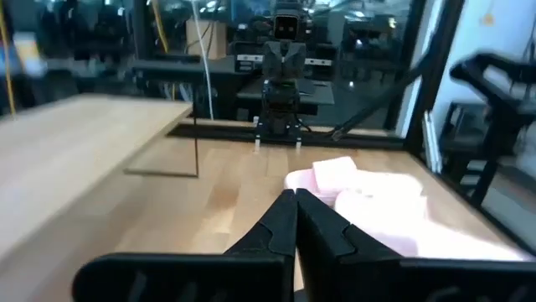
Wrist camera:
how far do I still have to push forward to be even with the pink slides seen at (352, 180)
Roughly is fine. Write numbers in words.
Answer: Three hundred thirty millimetres
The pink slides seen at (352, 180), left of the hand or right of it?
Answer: Right
